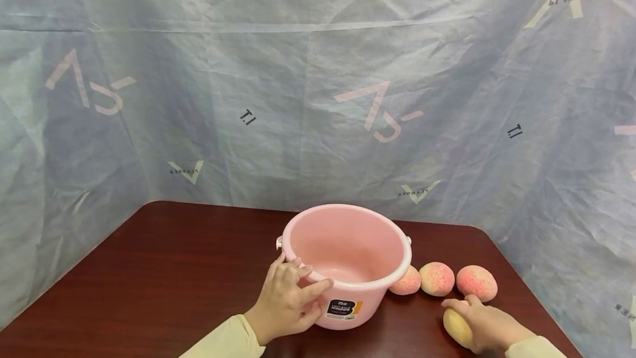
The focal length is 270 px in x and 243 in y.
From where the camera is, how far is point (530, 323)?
0.524 metres

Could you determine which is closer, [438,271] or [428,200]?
[438,271]

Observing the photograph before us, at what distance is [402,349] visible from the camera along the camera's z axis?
0.455m

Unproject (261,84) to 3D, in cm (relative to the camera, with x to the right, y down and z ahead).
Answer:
(-11.6, -21.9, 57.0)

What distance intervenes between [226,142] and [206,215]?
0.272 meters

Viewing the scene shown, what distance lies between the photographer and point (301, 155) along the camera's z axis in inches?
25.70

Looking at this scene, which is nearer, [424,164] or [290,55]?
[290,55]

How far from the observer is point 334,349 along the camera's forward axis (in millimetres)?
453

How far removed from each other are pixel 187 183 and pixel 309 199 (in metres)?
0.349

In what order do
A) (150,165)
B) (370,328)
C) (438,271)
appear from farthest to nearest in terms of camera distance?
(150,165) > (438,271) > (370,328)

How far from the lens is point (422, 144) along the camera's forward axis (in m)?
0.633

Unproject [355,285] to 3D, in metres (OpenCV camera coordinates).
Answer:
(0.053, 0.165, 0.370)

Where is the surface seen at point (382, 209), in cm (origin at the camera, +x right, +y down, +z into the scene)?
(18.5, 9.8, 76.3)

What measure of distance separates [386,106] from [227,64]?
335 mm

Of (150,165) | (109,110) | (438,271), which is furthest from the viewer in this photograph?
(150,165)

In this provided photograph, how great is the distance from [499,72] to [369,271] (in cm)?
54.0

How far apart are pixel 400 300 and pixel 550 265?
0.344 metres

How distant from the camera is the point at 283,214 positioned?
81.7 centimetres

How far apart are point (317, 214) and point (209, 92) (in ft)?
1.208

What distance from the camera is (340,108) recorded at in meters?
0.573

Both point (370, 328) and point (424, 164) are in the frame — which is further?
point (424, 164)

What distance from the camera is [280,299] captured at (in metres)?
0.351

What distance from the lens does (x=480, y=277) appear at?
53.2cm
